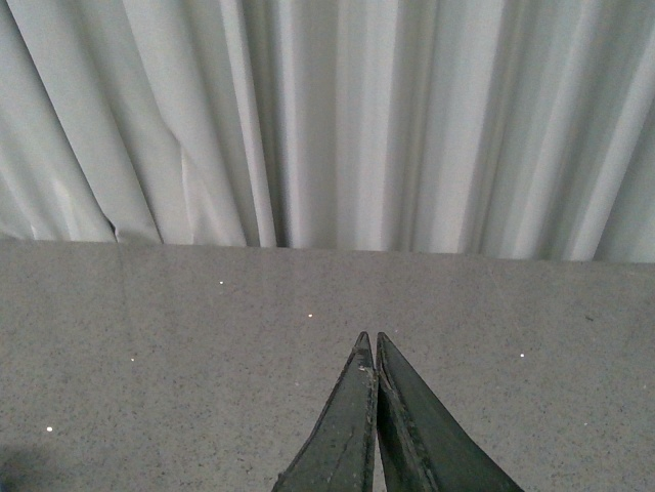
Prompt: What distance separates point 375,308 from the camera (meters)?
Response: About 0.561 m.

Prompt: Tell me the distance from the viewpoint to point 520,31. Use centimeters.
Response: About 54.4 cm.

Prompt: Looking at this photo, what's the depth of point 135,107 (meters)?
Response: About 0.627 m.

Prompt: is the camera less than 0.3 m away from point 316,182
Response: No.

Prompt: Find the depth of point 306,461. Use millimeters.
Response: About 61 mm.

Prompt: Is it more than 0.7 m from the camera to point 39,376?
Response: No.

